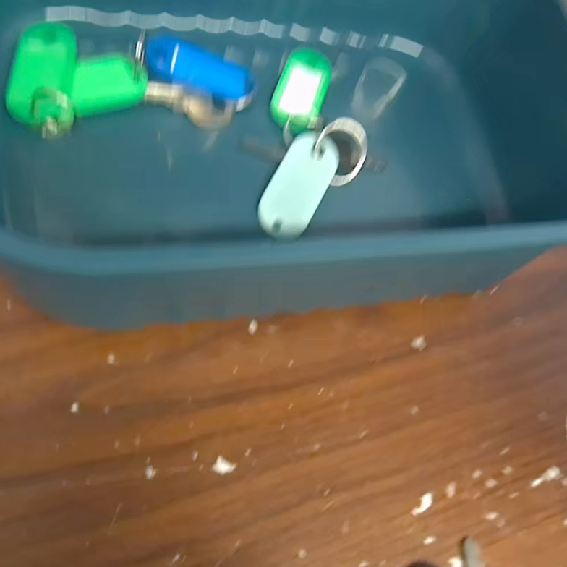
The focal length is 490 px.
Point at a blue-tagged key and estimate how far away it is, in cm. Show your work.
Pixel: (181, 64)
Edges: (144, 50), (255, 92)
Span in the image = √((255 − 144)² + (92 − 50)²) = 119 px
True span ≈ 4.9 cm
Depth = focal length × true span ÷ span in the image = 490 × 4.9 ÷ 119 = 20.2 cm
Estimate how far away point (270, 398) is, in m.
0.186
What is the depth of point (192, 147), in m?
0.208
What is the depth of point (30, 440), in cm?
15.8
